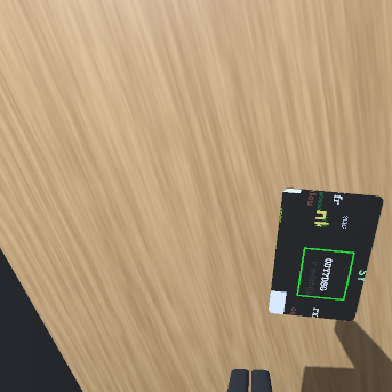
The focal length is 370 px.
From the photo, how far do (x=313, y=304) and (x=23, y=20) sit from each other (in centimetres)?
21.6

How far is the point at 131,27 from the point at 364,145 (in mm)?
125

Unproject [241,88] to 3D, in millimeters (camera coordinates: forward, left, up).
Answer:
(178, -23, 52)

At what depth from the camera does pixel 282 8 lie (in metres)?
0.161

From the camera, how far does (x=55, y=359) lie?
0.729m

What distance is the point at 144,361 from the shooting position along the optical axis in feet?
0.877

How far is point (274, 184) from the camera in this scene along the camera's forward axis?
0.639ft

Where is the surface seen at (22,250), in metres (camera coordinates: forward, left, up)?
(0.245, 0.106, -0.034)

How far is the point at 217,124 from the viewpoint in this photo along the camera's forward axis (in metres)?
0.188

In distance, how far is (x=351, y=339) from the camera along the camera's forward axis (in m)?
0.227

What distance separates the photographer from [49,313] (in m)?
0.264

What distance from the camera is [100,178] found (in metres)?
0.214
